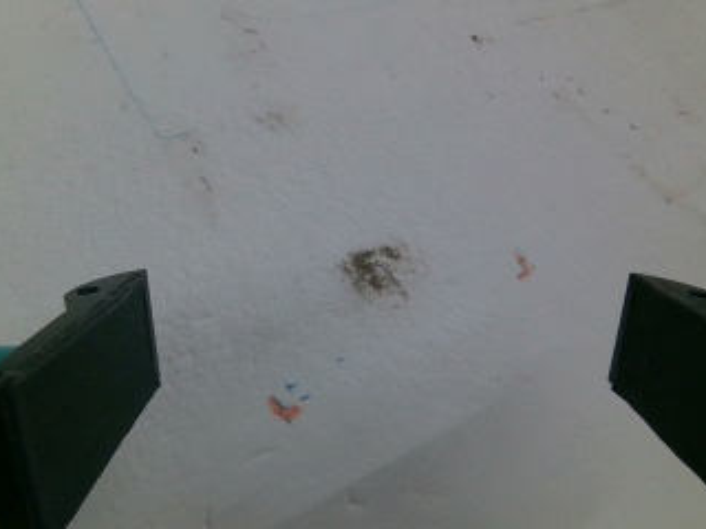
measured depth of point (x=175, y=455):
12 centimeters
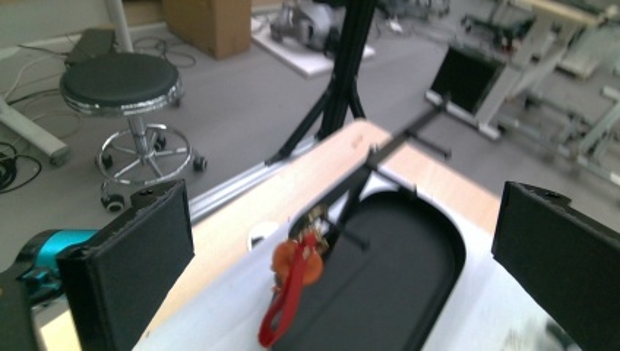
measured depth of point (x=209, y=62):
195 centimeters
